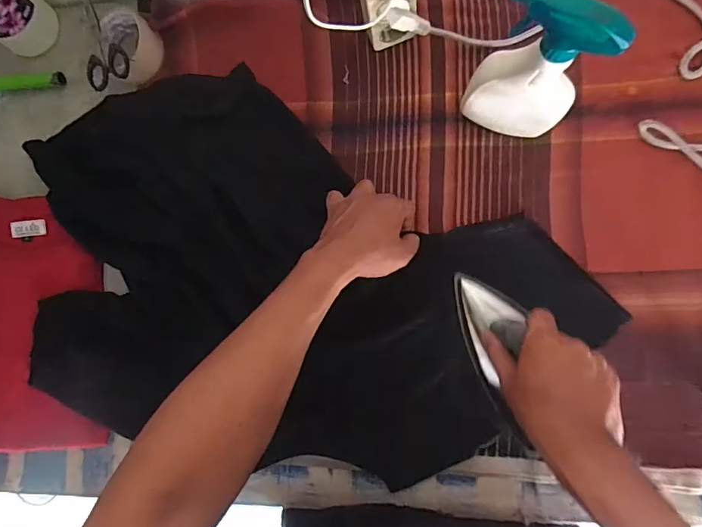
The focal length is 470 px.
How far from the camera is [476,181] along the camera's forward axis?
57.2 centimetres

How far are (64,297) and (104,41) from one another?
0.338 metres

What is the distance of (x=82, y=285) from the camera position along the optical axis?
58.7 centimetres

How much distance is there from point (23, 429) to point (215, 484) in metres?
0.397

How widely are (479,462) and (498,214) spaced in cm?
28.5

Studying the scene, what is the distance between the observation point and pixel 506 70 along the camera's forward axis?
453 mm

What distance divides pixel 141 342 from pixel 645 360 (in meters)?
0.575

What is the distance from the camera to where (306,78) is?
1.890 ft

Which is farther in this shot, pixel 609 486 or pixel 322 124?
pixel 322 124

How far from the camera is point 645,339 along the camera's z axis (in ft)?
1.838

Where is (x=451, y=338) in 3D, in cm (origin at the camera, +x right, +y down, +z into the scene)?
(11.5, 8.5, 57.0)

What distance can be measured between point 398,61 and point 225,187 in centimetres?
26.8

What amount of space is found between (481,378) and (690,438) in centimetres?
21.4

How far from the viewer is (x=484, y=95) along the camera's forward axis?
498mm

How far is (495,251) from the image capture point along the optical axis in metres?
0.572

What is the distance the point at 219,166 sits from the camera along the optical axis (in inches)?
21.21

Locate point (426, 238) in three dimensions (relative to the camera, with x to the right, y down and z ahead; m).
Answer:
(0.087, -0.031, 0.570)

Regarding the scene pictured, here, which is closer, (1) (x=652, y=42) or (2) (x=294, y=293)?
(2) (x=294, y=293)

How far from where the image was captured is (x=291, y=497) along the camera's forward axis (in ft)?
1.894

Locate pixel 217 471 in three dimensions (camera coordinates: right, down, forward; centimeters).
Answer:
(-9.9, 15.1, 34.4)
